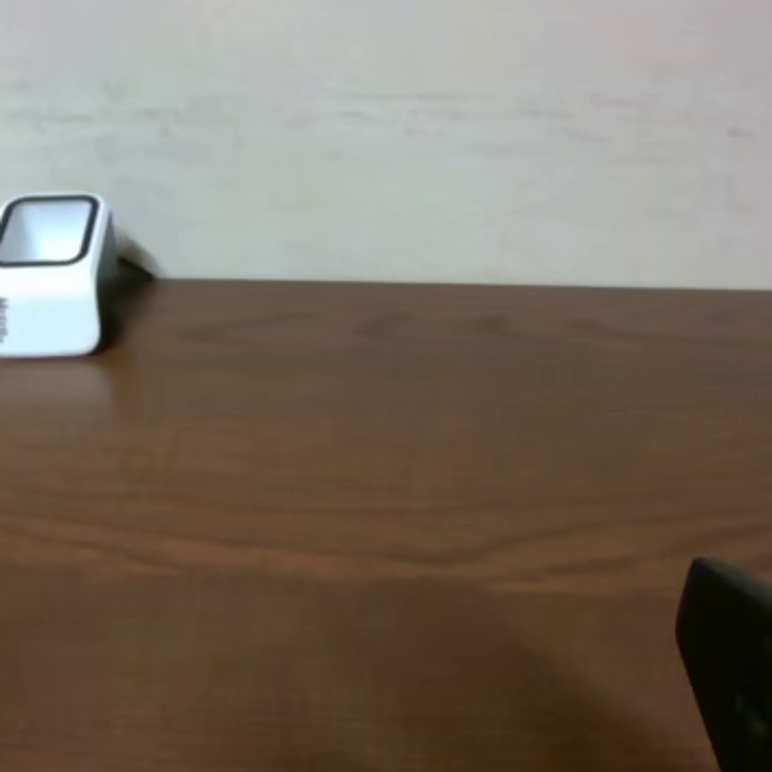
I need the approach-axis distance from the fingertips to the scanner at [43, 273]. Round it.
about 0.39 metres
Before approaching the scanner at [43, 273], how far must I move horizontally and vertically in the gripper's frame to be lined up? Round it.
left: 0.18 metres and down: 0.06 metres
